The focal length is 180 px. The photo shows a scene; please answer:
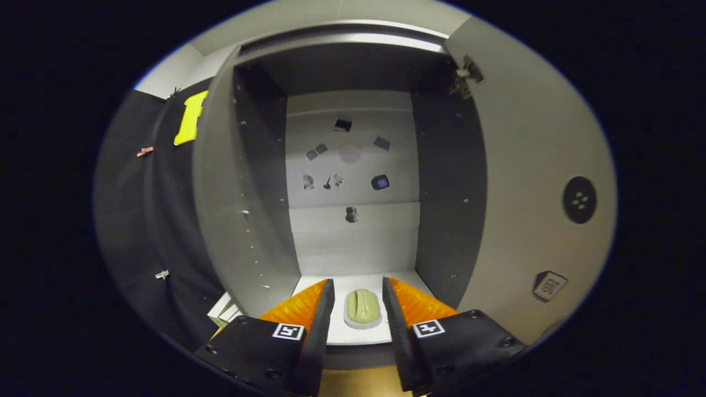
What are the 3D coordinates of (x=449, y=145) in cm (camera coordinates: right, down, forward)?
(16.6, -12.4, 28.0)

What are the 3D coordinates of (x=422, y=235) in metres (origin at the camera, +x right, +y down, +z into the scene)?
(0.173, 0.092, 0.455)

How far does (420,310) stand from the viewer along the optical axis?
88 mm

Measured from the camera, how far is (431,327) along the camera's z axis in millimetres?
61

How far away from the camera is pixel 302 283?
45.4 cm

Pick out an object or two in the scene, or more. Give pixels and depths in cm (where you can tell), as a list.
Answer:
- light tray [362,308]: 31.3 cm
- cabinet floor [358,284]: 45.5 cm
- hinge [465,75]
- dark side walls [449,187]: 30.5 cm
- dark round disc [578,199]

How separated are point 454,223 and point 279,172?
39.5cm

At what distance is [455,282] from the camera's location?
0.889 ft

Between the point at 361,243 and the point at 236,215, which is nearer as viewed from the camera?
the point at 236,215

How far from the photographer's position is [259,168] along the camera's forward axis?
0.973 ft

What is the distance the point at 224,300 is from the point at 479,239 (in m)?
0.672

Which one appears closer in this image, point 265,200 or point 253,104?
point 253,104

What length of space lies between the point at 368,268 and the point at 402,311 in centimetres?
43.0

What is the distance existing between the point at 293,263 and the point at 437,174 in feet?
1.432

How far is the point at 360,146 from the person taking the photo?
0.440 meters

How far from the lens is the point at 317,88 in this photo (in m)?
0.382

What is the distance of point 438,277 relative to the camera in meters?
0.347

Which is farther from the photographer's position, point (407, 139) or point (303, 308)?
point (407, 139)
